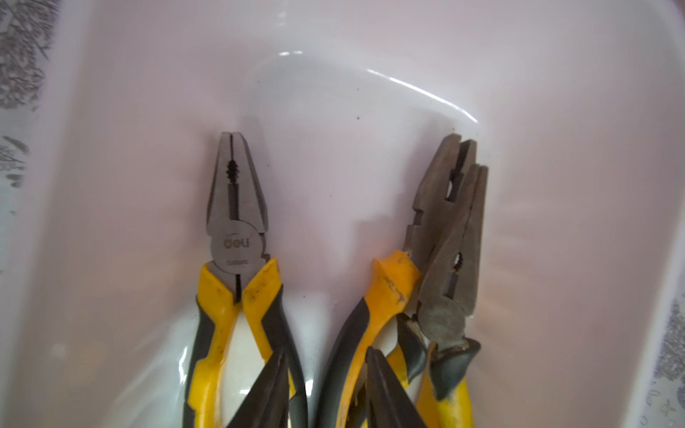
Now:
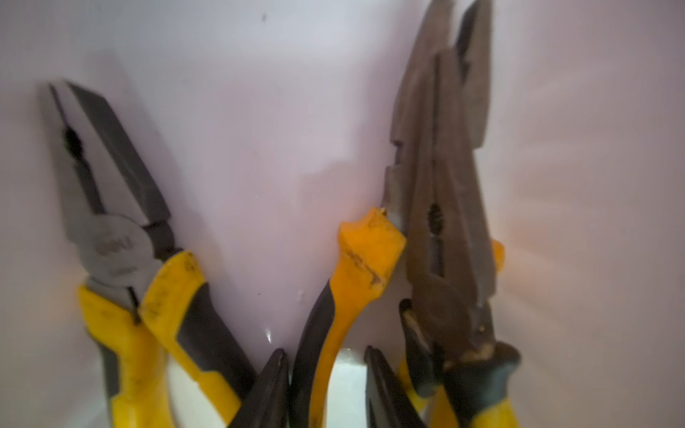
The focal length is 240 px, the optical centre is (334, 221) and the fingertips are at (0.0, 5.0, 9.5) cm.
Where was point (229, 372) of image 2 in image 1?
[284, 354]
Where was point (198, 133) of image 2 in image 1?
[297, 176]
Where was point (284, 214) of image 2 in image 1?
[337, 243]
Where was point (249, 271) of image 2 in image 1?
[304, 278]
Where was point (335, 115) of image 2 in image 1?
[384, 185]
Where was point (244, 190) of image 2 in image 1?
[315, 222]
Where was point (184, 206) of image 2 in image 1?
[274, 224]
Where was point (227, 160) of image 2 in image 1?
[310, 198]
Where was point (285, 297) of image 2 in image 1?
[323, 303]
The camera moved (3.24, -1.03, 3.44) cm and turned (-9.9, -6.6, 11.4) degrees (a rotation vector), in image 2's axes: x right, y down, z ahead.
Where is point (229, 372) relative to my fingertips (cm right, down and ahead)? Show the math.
Same point in image 1: (284, 354)
Lens distortion: small
Without the rotation = (284, 354) rotated by (9.9, 6.6, -11.4) degrees = (336, 307)
Disparity in x = 336 − 229 = 107 px
Pixels from centre = 336 − 334 = 2 px
Depth = (focal length × move right − pixels from centre × move ahead) / disparity = (240 × 3.24 − 2 × 3.44) / 107 = (777.6 − 6.88) / 107 = 770.72 / 107 = 7.2 cm
Right of the camera ≈ -3.1 cm
Down from the camera ≈ 4.2 cm
From the fingertips = (right, down, depth) − fingertips = (-3.1, 4.2, 7.2) − (0.0, 5.0, 9.5) = (-3.1, -0.8, -2.3) cm
Would the fingertips close on that exact spot? maybe
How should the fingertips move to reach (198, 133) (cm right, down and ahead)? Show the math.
Same point in image 1: (297, 176)
Lens distortion: small
Without the rotation = (297, 176) rotated by (9.9, 6.6, -11.4) degrees = (311, 138)
Disparity in x = 311 − 198 = 113 px
Pixels from centre = 311 − 334 = -23 px
Depth = (focal length × move right − pixels from centre × move ahead) / disparity = (240 × 3.24 − (-23) × 3.44) / 113 = (777.6 − (-79.12)) / 113 = 856.72 / 113 = 7.6 cm
Right of the camera ≈ -4.3 cm
Down from the camera ≈ -2.6 cm
From the fingertips = (right, down, depth) − fingertips = (-4.3, -2.6, 7.6) − (0.0, 5.0, 9.5) = (-4.3, -7.6, -1.9) cm
Would the fingertips close on that exact spot? no
